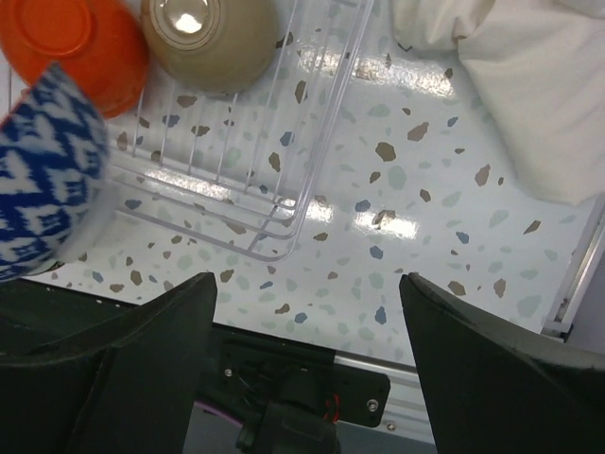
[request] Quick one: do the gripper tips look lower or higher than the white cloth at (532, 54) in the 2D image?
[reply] The gripper tips are lower in the 2D image.
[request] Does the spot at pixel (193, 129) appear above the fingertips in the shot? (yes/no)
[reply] Yes.
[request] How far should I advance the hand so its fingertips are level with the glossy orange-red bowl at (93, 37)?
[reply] Roughly 20.1 centimetres ahead of the tips.
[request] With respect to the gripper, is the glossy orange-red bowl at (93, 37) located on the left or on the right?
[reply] Going by the photo, left.
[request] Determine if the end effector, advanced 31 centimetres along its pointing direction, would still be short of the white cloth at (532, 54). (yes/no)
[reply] No.
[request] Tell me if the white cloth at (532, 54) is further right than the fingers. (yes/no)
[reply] Yes.
